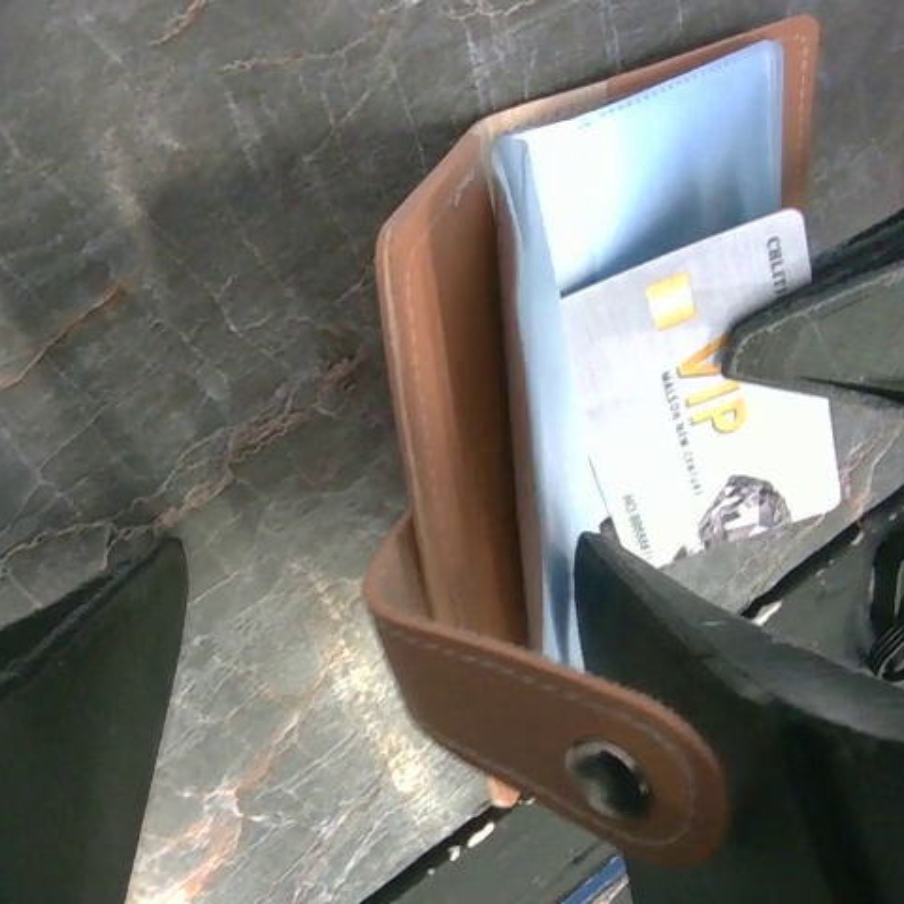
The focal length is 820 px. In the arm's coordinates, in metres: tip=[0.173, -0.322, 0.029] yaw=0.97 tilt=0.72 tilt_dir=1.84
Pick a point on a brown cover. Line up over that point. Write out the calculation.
Brown cover: at (511, 707)
Where the gripper would land: (324, 513)
Error right in the image ≈ -0.016 m (measured parallel to the ground, though from here the point appears right of the landing spot)
Error up in the image ≈ 0.011 m (measured parallel to the ground, though from here the point appears below the landing spot)
Image right, in the arm's axes = (cos(yaw), sin(yaw)) = (cos(0.97), sin(0.97)) = (0.565, 0.825)
Image up, in the arm's axes = (-sin(yaw), cos(yaw)) = (-0.825, 0.565)
Move = error right * image right + error up * image up = -0.016 * (0.565, 0.825) + 0.011 * (-0.825, 0.565) = (-0.018, -0.007) m
Target = tip + move = (0.173, -0.322) + (-0.018, -0.007) = (0.155, -0.329) m
Length of the move = sqrt((-0.018)^2 + (-0.007)^2) = 0.019 m
Lined up to begin with (within 0.02 m)? 0.019 < 0.02, so yes
